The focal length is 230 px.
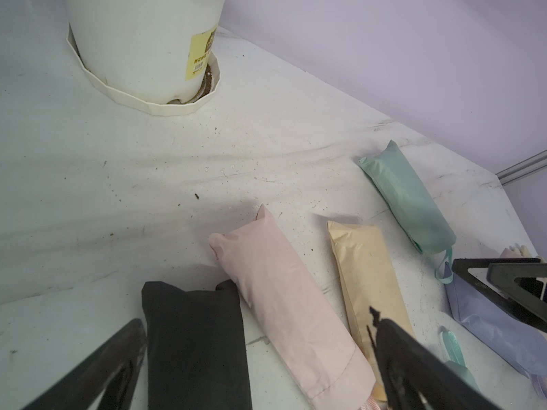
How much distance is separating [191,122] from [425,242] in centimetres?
36.9

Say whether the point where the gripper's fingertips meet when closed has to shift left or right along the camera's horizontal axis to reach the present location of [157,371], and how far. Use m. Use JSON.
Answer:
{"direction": "left", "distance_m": 0.073}

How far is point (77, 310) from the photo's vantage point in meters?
0.163

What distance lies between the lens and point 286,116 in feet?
1.208

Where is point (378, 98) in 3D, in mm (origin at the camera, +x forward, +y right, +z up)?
(529, 236, 227)

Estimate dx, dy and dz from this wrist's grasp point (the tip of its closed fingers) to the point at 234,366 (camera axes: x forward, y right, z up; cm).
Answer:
(7.1, -2.5, -6.0)

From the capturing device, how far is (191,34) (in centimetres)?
20.3

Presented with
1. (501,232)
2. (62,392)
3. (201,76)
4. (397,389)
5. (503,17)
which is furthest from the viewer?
(501,232)

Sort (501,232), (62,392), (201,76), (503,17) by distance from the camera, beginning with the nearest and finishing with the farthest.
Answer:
(62,392) < (201,76) < (503,17) < (501,232)

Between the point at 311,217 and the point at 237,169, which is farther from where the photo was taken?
the point at 311,217

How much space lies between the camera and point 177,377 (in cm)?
15.1

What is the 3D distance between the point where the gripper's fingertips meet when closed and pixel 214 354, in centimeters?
9.1

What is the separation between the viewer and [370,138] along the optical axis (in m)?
0.458

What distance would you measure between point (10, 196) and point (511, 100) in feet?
2.780

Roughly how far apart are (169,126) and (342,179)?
0.255 metres

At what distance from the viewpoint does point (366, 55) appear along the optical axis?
45.5 centimetres

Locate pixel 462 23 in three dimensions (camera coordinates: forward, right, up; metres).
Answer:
(0.413, 0.330, 0.298)

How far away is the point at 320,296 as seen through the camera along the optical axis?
0.213m

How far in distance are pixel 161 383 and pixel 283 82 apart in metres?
0.414

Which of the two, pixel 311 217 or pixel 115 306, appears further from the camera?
pixel 311 217

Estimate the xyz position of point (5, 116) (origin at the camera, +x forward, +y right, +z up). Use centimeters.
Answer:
(19.0, -23.4, 7.3)

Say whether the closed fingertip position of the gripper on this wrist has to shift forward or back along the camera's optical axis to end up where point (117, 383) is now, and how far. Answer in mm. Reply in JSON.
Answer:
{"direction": "back", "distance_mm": 17}

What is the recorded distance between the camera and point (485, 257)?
1.533 ft

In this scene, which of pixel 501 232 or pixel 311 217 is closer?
pixel 311 217

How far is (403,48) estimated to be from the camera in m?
0.445

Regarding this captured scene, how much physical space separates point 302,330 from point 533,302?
187 millimetres

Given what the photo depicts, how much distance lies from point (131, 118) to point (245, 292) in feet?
0.693
